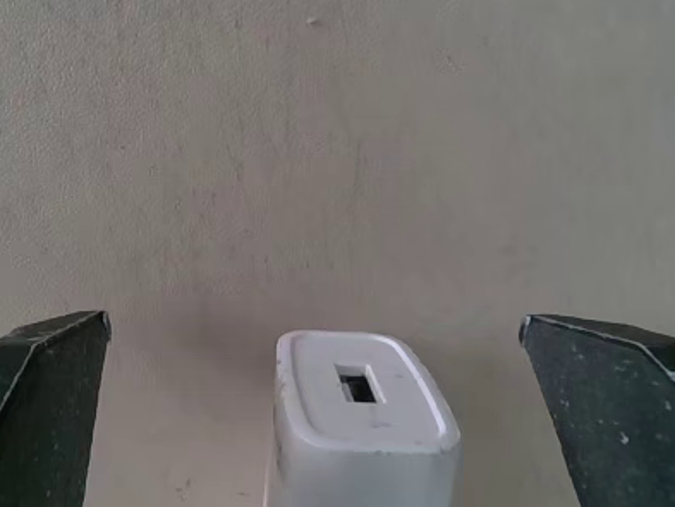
Query: Which one is more distant from the lens: point (406, 184) or the small rounded white block charger located at (354, 497)? Return JSON.
Result: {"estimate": "point (406, 184)"}
Query: Is distance camera to point (102, 78) smaller than 5 cm? Return JSON.
Result: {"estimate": false}
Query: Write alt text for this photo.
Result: A rounded block with a rectangular port sits between two dark gripper jaws on a plain, scuffed surface.
Query: From this vantage point, how far off is point (486, 179) in cm? No need to be exact. Return JSON.
Result: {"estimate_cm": 12}
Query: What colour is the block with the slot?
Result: The block is white.
Query: What's the camera's distance to point (626, 256) in cm? No need to be exact. Return JSON.
Result: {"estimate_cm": 13}
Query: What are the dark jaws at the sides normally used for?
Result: Gripping objects
